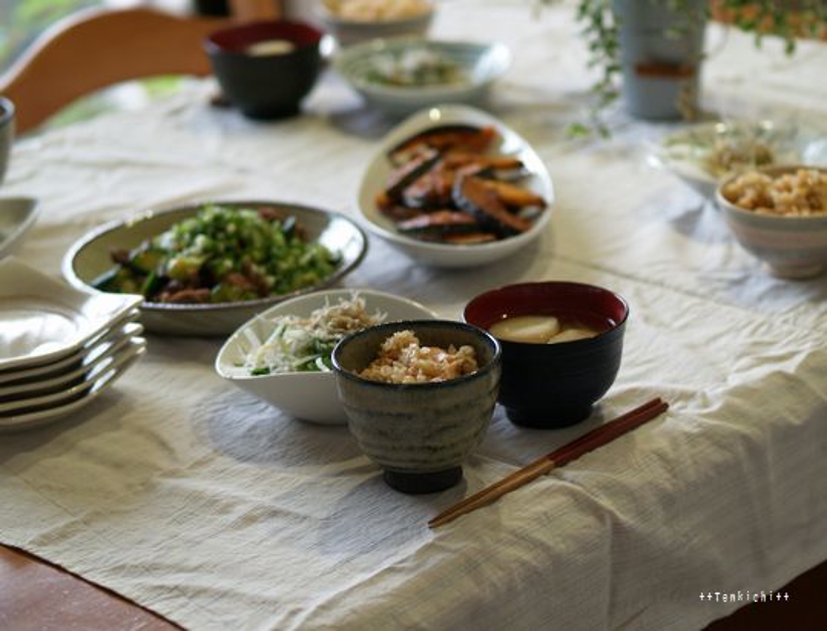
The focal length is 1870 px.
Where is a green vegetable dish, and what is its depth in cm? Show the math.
Position in the image: (221, 260)
Edge pixels: (92, 284), (338, 254)
Size in pixels = sqrt((338 - 92)^2 + (284 - 254)^2) = 248 px
Actual size ≈ 20.5 cm
Distance = focal length * actual size / size in pixels = 1870 * 20.5 / 248 = 154.6 cm
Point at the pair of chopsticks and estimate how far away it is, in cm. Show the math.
Position in the image: (554, 459)
Edge pixels: (428, 524), (665, 401)
Size in pixels = sqrt((665 - 428)^2 + (524 - 401)^2) = 267 px
Actual size ≈ 18.3 cm
Distance = focal length * actual size / size in pixels = 1870 * 18.3 / 267 = 128.2 cm
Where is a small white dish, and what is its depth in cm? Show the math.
Position in the image: (303, 384)
Edge pixels: (237, 386), (413, 301)
Size in pixels = sqrt((413 - 237)^2 + (386 - 301)^2) = 195 px
Actual size ≈ 14.0 cm
Distance = focal length * actual size / size in pixels = 1870 * 14.0 / 195 = 134.3 cm
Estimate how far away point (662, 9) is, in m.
1.845
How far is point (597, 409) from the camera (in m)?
1.346
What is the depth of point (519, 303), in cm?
136.5
